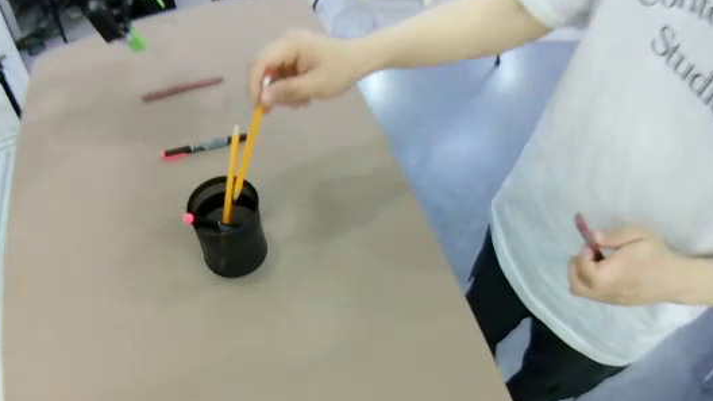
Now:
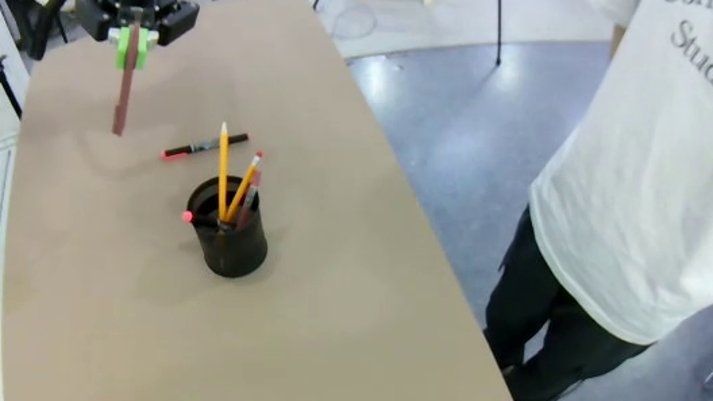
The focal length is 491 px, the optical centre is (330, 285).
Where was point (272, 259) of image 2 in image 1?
[272, 259]
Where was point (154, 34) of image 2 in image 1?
moved
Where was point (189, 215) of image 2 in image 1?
[190, 216]
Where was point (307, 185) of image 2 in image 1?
[306, 185]
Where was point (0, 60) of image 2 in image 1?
[0, 60]
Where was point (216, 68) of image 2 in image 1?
[216, 68]
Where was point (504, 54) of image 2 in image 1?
[503, 55]
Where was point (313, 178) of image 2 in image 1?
[313, 179]
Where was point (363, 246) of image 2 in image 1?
[363, 246]
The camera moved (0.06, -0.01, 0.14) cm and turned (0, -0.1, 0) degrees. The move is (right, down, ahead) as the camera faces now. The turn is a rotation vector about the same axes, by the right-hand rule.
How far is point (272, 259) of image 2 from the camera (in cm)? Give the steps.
In image 1: (272, 259)
Lens distortion: small
Without the rotation = (272, 259) rotated by (0, 0.1, 0) degrees = (273, 259)
Shift in x = 273 - 272 = 1 px, too small to triangulate
Estimated depth ~ 61.1 cm
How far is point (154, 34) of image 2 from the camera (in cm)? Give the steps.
In image 1: it moved, so can't triangulate
Estimated depth ~ 39.2 cm
